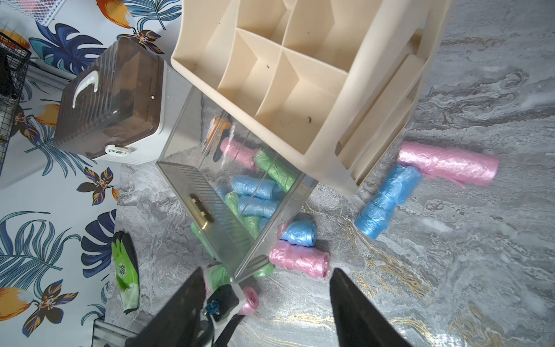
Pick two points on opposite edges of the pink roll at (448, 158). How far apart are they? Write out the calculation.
Real size ≈ 4.0 cm
Opposite edges: (444, 177), (451, 147)
Size in pixels = √((451 − 444)² + (177 − 147)²) = 31 px
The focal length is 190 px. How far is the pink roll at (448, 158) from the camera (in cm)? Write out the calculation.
Distance from the camera = focal length × real size ÷ size in pixels = 190 × 4.0 ÷ 31 = 24.5 cm
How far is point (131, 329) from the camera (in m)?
0.555
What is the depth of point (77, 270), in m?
0.631
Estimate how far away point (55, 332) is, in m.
0.570
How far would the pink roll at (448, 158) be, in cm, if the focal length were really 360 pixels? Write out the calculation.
Distance from the camera = focal length × real size ÷ size in pixels = 360 × 4.0 ÷ 31 = 46.5 cm
